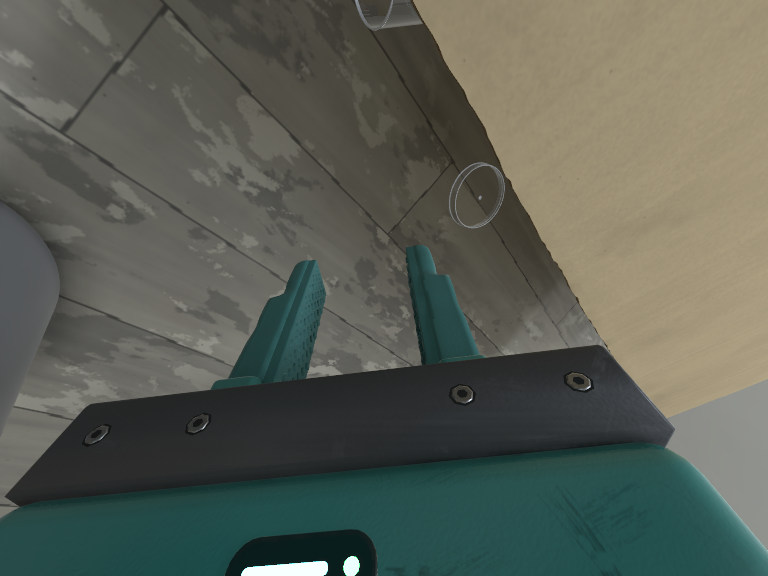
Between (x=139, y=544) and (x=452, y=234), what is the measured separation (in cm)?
55.2

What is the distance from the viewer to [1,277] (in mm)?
237

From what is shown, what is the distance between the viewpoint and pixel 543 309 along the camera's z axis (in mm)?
790

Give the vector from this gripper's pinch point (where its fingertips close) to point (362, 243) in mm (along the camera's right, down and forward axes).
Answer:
(-23, -60, 335)

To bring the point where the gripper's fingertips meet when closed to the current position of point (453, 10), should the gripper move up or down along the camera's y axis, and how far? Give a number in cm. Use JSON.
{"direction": "up", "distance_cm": 9.6}

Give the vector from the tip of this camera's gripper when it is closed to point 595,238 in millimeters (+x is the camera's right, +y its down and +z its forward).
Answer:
(149, -25, 59)

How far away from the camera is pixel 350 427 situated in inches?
2.21

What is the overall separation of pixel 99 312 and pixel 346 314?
31.3cm

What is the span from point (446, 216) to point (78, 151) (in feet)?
1.509

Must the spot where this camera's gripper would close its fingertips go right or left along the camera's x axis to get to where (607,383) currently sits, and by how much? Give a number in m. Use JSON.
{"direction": "right", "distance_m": 0.049}

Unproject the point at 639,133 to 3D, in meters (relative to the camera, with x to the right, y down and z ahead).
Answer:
(0.131, -0.079, 0.164)

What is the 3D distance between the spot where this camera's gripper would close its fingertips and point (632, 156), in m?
0.158

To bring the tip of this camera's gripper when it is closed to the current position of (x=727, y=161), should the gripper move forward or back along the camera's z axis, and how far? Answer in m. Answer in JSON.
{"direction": "forward", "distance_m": 0.033}

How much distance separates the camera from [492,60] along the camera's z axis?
0.433ft

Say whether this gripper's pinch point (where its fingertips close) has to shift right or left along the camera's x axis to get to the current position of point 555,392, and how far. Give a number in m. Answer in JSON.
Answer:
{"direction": "right", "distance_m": 0.039}

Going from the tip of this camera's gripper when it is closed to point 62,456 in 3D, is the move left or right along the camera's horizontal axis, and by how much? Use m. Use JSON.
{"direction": "left", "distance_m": 0.050}

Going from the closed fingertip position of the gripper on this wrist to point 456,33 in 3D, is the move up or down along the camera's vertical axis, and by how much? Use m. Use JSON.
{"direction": "up", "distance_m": 0.091}

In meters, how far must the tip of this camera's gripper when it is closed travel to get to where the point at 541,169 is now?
0.110

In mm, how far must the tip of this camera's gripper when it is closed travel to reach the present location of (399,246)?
374

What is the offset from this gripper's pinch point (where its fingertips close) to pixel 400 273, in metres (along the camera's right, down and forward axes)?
(0.037, -0.017, 0.393)
